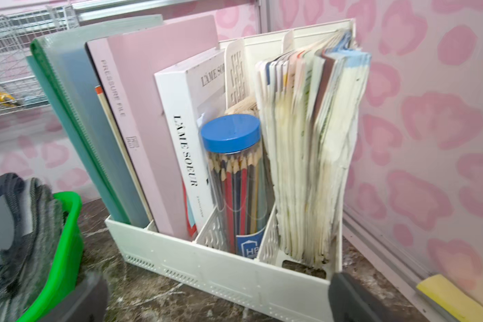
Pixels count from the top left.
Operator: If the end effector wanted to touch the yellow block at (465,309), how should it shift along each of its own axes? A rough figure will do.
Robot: right by 298 mm, down by 187 mm and forward by 110 mm
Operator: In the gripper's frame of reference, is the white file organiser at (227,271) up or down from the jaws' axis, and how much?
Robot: down by 151 mm
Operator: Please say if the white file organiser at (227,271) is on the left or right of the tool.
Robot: right
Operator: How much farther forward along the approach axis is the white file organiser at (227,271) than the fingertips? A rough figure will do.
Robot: about 129 mm
